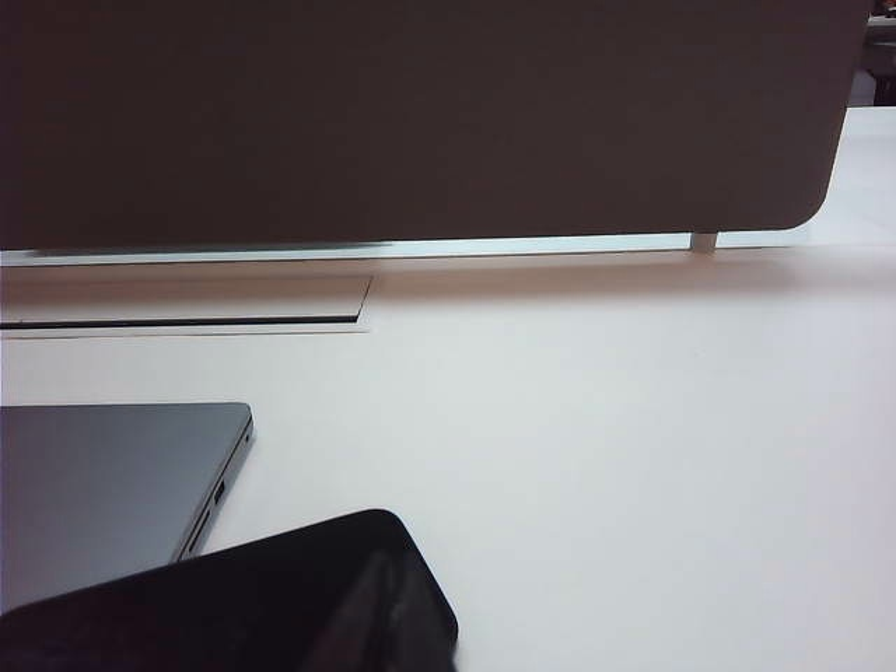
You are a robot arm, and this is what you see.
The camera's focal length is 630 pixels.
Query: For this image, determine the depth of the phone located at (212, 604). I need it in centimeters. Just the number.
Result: 25.5
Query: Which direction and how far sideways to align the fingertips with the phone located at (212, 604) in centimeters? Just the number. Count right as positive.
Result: -9.0
